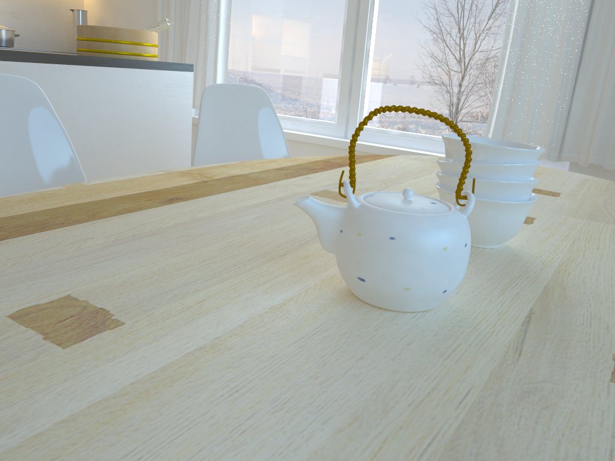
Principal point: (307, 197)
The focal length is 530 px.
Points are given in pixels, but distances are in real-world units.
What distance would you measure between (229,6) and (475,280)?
3.53m

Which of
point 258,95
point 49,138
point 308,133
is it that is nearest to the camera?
point 49,138

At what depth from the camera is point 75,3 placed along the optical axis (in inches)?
182

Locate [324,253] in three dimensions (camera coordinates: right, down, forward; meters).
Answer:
(0.02, 0.08, 0.72)

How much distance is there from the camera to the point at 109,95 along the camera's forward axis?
233cm

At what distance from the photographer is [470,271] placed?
2.29 ft

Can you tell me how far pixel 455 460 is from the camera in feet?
1.14

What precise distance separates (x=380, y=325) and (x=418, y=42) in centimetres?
293

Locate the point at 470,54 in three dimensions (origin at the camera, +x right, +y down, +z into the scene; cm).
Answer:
(93, -81, 304)

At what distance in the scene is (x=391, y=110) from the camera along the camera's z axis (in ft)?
1.81

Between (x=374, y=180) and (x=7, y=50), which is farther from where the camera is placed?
(x=7, y=50)

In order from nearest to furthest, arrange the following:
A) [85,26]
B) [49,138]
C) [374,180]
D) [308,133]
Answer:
[374,180] < [49,138] < [85,26] < [308,133]

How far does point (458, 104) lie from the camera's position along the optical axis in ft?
10.2

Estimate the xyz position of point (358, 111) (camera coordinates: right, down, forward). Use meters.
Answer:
(0.33, -0.55, 3.45)

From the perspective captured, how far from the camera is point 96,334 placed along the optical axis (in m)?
0.47

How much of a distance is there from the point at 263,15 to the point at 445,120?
11.4 ft

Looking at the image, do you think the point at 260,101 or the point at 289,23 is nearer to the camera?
the point at 260,101

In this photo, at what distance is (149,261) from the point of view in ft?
2.11

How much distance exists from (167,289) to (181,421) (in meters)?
0.22

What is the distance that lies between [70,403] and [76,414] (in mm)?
15

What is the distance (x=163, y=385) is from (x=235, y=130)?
153 centimetres

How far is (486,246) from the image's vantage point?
80 centimetres

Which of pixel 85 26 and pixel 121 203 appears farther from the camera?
pixel 85 26
